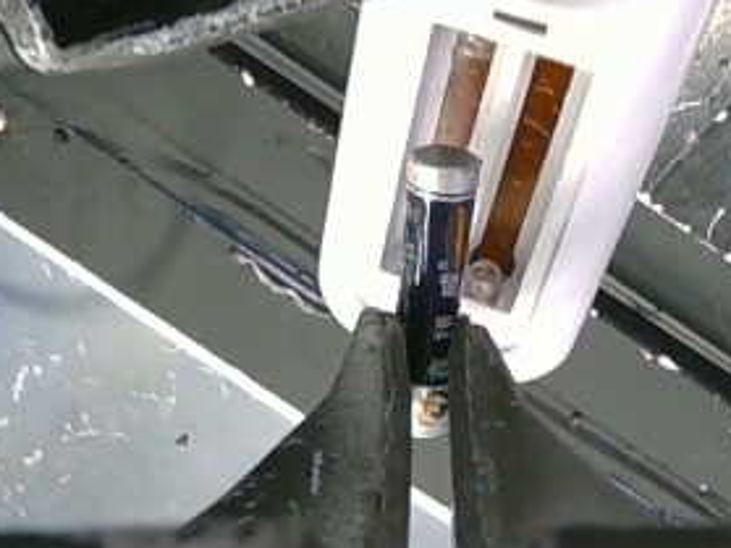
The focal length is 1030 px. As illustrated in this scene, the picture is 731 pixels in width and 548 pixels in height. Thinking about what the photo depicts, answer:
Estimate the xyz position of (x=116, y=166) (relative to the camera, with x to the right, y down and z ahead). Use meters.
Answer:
(-0.088, -0.038, 0.372)

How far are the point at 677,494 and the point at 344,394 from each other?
0.04 meters

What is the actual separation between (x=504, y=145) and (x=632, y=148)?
18 millimetres

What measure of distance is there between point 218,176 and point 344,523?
0.946ft

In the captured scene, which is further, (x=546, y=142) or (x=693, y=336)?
(x=693, y=336)

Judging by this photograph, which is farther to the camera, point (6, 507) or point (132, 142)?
point (6, 507)

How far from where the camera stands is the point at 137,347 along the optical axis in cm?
42.7

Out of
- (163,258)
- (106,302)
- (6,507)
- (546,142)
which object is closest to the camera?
(546,142)

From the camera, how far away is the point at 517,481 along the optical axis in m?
0.09

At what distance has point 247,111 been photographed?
33.8cm

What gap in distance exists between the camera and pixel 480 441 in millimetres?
99

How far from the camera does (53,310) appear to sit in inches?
17.11

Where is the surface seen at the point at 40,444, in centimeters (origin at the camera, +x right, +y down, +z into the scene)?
(-14.9, 7.8, 49.5)

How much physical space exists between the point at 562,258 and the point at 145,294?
287 millimetres

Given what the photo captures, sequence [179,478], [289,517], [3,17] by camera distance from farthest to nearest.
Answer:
[179,478] > [3,17] > [289,517]

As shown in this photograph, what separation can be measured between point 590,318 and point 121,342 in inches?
7.79

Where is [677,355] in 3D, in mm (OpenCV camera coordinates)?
(102, 27, 331)

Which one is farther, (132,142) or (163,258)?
(163,258)

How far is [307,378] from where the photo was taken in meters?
0.40

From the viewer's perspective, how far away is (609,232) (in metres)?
0.14

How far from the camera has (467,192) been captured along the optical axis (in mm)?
129

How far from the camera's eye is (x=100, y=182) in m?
0.38

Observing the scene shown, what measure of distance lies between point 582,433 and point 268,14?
0.182 feet
